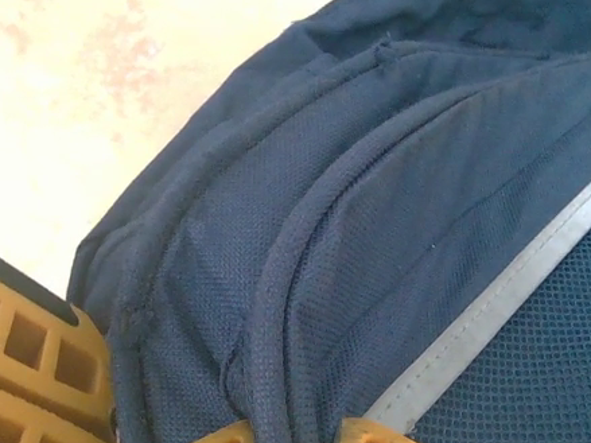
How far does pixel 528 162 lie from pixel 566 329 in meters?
0.055

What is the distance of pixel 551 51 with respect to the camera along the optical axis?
0.199 meters

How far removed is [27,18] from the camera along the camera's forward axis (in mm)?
438

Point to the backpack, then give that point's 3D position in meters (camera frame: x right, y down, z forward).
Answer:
[576,384], at (0.077, 0.045, 0.138)

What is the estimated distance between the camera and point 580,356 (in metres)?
0.142

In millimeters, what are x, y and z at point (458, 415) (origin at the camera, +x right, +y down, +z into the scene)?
(43, 51, 133)

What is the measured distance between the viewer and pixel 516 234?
160 millimetres

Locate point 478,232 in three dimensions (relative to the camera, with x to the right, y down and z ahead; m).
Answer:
(0.056, 0.003, 0.158)

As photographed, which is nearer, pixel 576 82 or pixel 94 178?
pixel 576 82

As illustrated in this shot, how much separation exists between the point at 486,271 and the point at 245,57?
24.0 centimetres

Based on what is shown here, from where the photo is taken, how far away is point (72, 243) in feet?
1.022

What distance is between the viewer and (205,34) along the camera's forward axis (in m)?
0.366

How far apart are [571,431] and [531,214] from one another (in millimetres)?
65

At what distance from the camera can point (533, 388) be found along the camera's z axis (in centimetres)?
13.8

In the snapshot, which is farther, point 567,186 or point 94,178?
point 94,178

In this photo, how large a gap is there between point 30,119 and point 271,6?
0.186 meters

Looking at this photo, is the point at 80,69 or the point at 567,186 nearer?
the point at 567,186

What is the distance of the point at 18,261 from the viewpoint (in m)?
0.317
